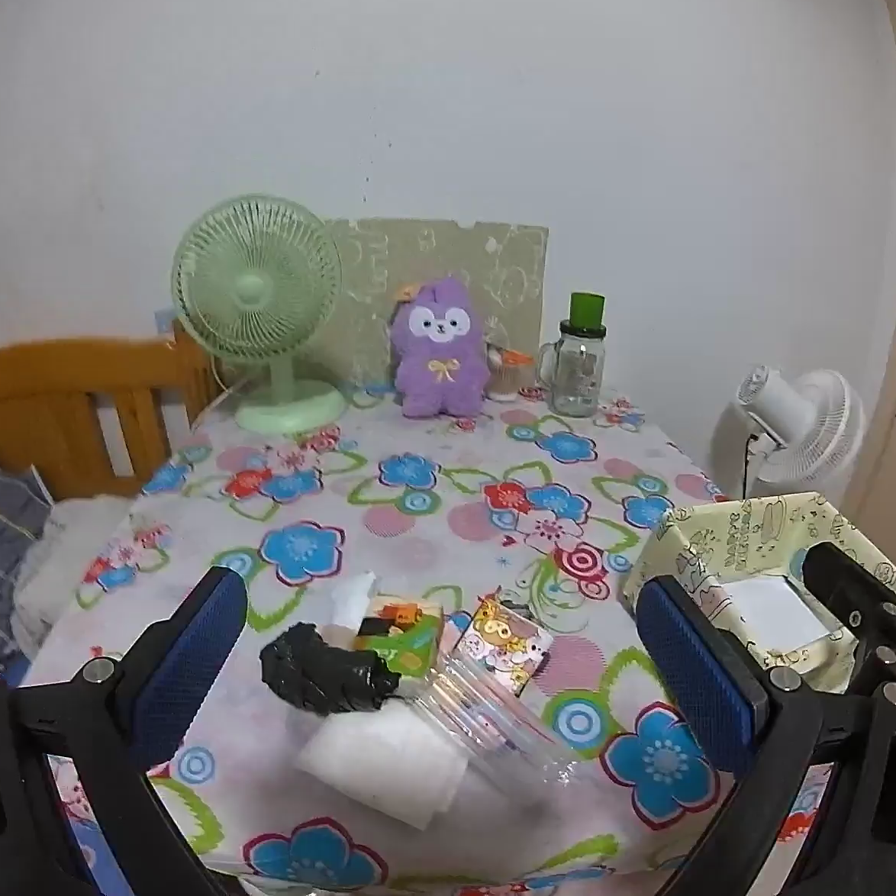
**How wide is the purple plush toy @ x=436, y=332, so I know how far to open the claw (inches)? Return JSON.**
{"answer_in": 4.9}

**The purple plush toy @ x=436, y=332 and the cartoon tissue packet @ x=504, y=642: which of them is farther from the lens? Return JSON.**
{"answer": "purple plush toy"}

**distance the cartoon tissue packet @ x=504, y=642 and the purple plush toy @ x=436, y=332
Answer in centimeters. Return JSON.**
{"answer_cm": 49.4}

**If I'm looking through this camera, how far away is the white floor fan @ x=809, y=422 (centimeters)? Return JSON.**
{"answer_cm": 68.0}

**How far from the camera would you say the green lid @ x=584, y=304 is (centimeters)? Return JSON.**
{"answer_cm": 63.7}

